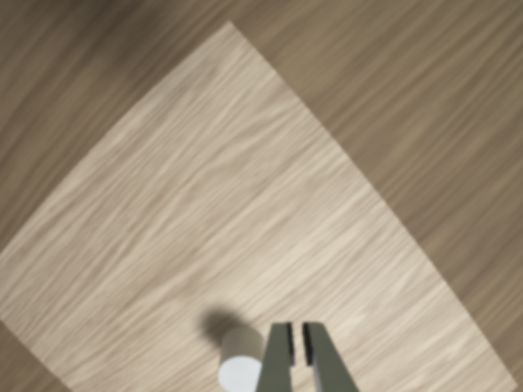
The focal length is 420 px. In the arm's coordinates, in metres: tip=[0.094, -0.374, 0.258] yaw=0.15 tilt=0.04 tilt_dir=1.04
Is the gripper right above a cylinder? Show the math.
Cylinder: at (240, 359)
Where the gripper would land: (275, 213)
Error right in the image ≈ -0.024 m
Error up in the image ≈ -0.094 m
Image right, in the arm's axes = (cos(yaw), sin(yaw)) = (cos(0.15), sin(0.15)) = (0.989, 0.149)
Image up, in the arm's axes = (-sin(yaw), cos(yaw)) = (-0.149, 0.989)
Move = error right × image right + error up × image up = -0.024 × (0.989, 0.149) + (-0.094) × (-0.149, 0.989) = (-0.010, -0.097) m
Target = tip + move = (0.094, -0.374) + (-0.010, -0.097) = (0.084, -0.471) m
Distance to move = √((-0.010)² + (-0.097)²) = 0.098 m
Lined up (within 0.02 m)? 0.098 ≥ 0.02, so no
